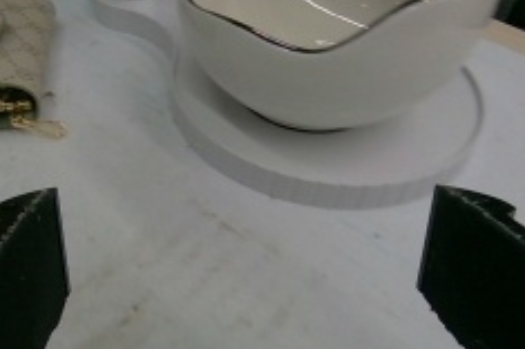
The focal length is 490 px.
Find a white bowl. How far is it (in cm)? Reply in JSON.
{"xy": [374, 39], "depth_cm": 16.7}
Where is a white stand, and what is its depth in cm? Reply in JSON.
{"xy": [371, 166], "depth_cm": 22.1}
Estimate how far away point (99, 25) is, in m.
0.32
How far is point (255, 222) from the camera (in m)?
0.22
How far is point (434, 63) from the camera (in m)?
0.18
